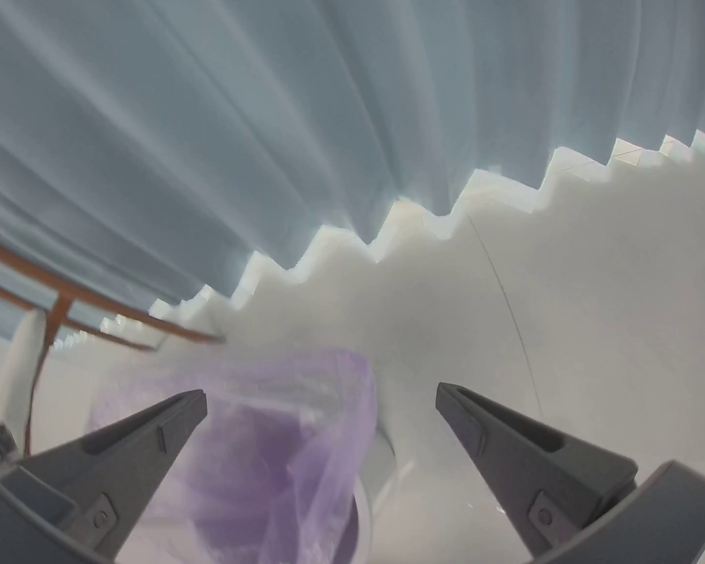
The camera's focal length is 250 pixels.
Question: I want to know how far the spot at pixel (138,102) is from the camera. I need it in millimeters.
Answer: around 215 millimeters

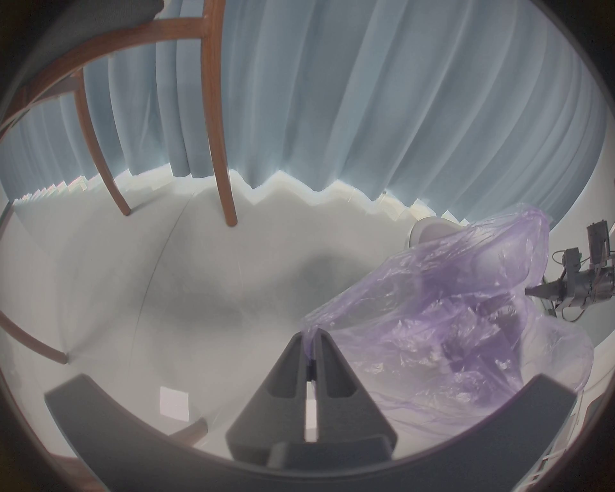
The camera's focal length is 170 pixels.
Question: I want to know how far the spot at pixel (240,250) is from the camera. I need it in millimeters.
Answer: around 356 millimeters

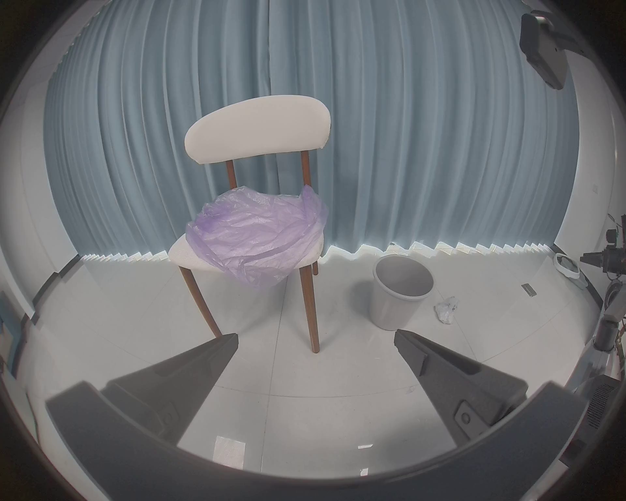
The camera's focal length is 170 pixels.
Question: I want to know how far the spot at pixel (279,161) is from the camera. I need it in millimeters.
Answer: around 708 millimeters

